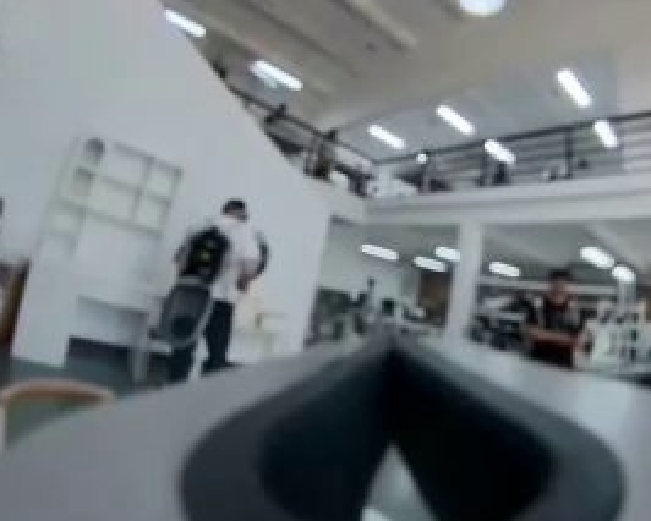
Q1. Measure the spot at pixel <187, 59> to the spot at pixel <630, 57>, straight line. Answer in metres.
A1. approximately 5.217m

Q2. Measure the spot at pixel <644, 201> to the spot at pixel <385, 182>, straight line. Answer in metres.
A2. approximately 4.999m

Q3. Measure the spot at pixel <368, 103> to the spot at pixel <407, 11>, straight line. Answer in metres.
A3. approximately 2.155m

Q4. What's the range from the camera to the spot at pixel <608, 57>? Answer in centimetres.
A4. approximately 345.9cm

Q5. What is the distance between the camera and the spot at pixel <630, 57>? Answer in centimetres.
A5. approximately 309.6cm

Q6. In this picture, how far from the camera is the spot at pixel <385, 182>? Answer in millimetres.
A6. approximately 7375mm

